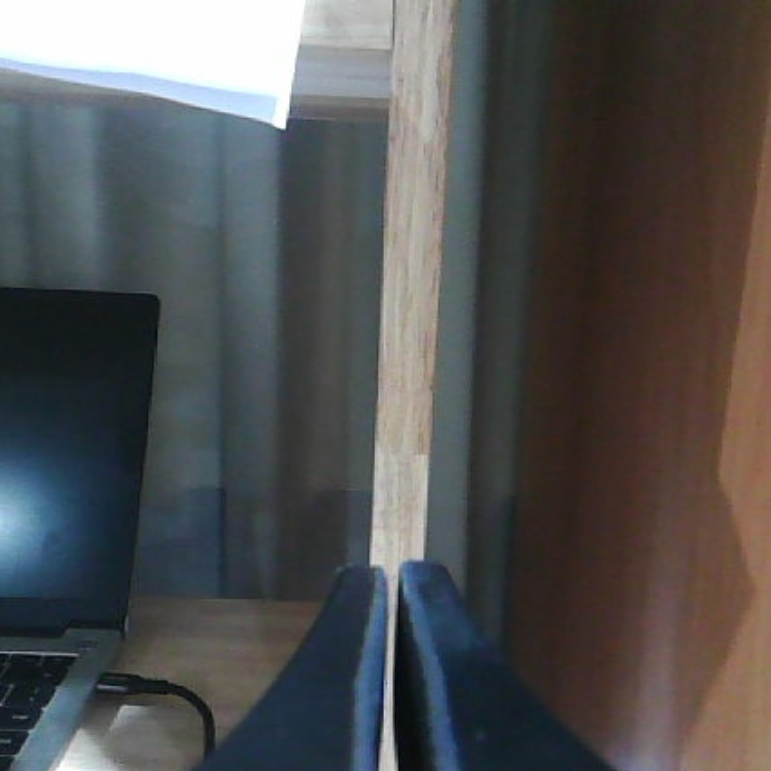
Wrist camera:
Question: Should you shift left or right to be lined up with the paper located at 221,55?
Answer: Left

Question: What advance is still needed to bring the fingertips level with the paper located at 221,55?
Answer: 13.5 cm

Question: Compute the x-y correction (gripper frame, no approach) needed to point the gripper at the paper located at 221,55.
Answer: 3.9 cm left / 7.2 cm up

